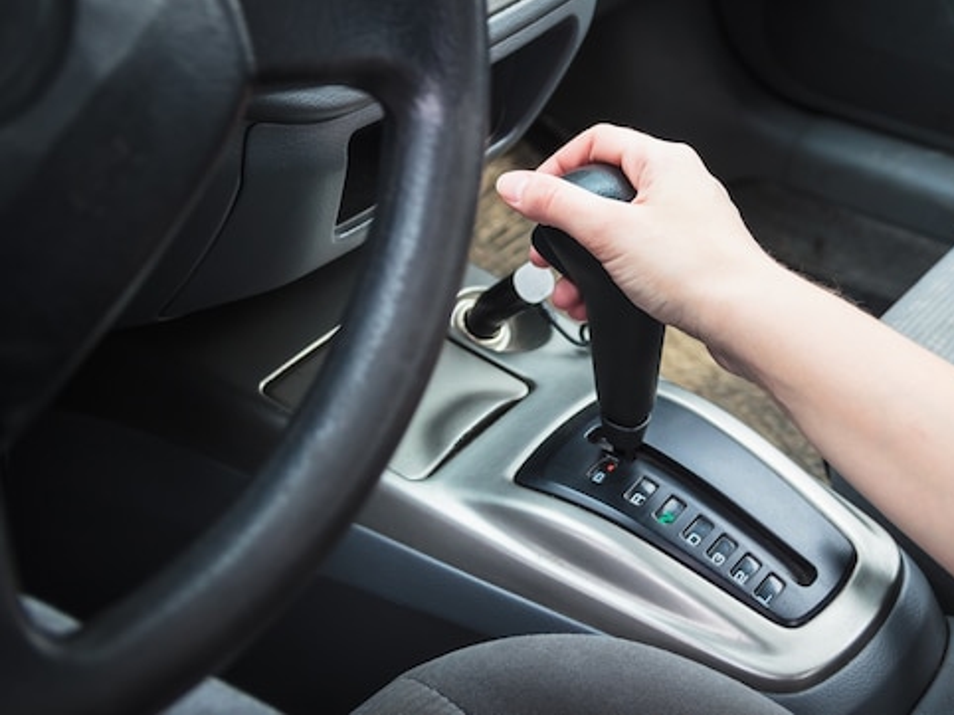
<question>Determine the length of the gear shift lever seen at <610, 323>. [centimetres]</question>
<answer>16 cm</answer>
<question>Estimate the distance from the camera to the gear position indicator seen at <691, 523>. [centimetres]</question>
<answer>132 cm</answer>
